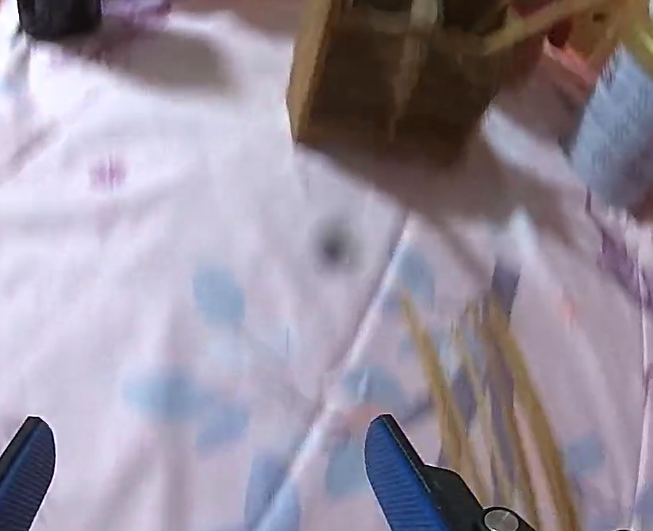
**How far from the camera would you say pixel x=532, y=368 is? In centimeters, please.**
31.0 cm

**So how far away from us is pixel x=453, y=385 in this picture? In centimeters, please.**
28.2 cm

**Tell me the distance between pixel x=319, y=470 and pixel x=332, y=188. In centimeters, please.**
19.2 cm

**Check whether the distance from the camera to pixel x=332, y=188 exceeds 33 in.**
nope

